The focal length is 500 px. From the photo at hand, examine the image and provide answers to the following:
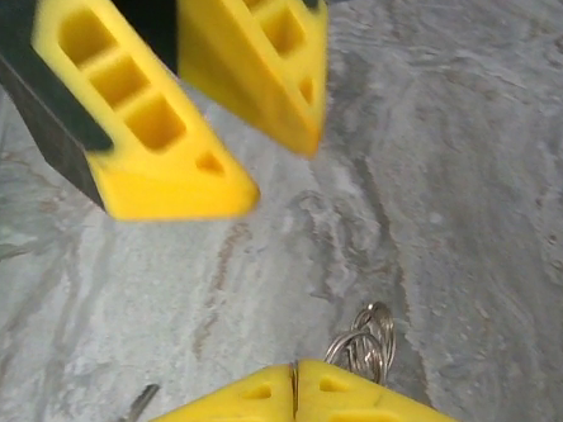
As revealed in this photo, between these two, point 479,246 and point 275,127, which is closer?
point 275,127

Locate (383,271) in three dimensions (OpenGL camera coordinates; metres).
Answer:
(0.074, -0.044, -0.359)

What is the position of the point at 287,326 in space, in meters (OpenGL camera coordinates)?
(0.004, -0.079, -0.340)

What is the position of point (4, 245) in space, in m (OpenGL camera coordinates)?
(-0.233, -0.029, -0.418)

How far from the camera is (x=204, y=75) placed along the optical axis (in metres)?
0.150

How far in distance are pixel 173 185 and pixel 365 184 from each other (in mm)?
322

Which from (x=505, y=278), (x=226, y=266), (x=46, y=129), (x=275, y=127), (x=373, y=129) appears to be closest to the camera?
(x=46, y=129)

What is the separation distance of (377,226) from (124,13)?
0.273 m

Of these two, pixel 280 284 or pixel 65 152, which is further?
pixel 280 284

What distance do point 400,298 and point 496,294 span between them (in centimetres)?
6.5

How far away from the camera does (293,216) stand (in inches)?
15.85

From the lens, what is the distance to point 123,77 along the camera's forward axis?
10.9 cm

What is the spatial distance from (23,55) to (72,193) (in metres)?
0.377

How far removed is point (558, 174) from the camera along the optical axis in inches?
15.71

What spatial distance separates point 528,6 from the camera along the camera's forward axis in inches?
22.32

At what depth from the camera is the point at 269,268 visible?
0.373 metres

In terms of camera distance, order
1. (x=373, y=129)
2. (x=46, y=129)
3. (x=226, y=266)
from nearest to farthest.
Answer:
(x=46, y=129)
(x=226, y=266)
(x=373, y=129)

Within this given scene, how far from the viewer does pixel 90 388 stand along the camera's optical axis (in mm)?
328

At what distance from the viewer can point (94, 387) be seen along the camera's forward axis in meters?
0.328

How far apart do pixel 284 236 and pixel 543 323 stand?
19.0 centimetres

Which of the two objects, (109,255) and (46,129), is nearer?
(46,129)

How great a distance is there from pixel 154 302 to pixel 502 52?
429 mm

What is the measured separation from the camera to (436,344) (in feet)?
1.048
